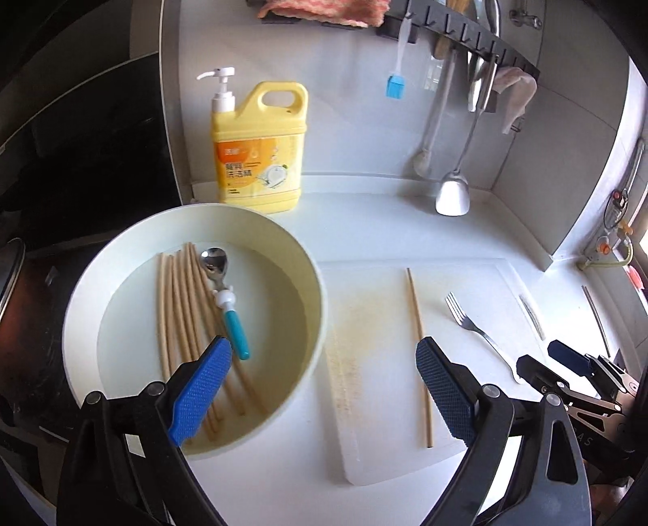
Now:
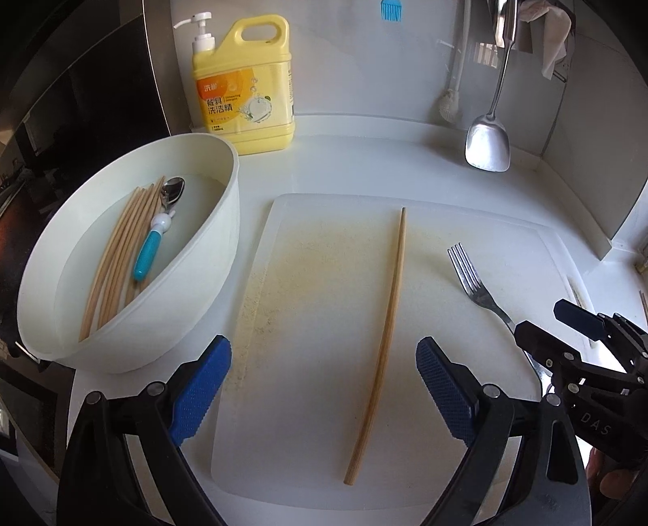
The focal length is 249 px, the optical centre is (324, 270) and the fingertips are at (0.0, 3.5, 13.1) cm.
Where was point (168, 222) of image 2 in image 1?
[234, 298]
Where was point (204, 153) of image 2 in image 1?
[238, 224]
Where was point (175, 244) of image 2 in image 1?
[252, 319]
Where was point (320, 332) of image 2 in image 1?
[386, 367]
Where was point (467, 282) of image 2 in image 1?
[458, 317]
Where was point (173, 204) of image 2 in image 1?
[223, 277]
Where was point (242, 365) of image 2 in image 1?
[346, 400]
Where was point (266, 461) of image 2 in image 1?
[381, 454]
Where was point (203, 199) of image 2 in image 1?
[252, 272]
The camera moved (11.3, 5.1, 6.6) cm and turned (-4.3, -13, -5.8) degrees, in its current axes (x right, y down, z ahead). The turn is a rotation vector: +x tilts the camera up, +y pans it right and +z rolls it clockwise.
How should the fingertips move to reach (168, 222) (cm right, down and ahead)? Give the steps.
Same point in image 1: (234, 298)
Lens distortion: too large to triangulate
Estimated depth ≈ 20.7 cm
Right of the camera ≈ -15.3 cm
Down from the camera ≈ -4.8 cm
Offset = (right, down, depth) - fingertips = (-15.3, -4.8, 20.7) - (0.0, 3.5, 13.1) = (-15.3, -8.3, 7.6) cm
Is that point where the fingertips would close? no
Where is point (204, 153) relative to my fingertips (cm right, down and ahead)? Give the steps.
Same point in image 1: (238, 224)
Lens distortion: too large to triangulate
Estimated depth ≈ 24.3 cm
Right of the camera ≈ -13.9 cm
Down from the camera ≈ -13.7 cm
Offset = (right, down, depth) - fingertips = (-13.9, -13.7, 24.3) - (0.0, 3.5, 13.1) = (-13.9, -17.2, 11.2) cm
Is that point where the fingertips would close? no
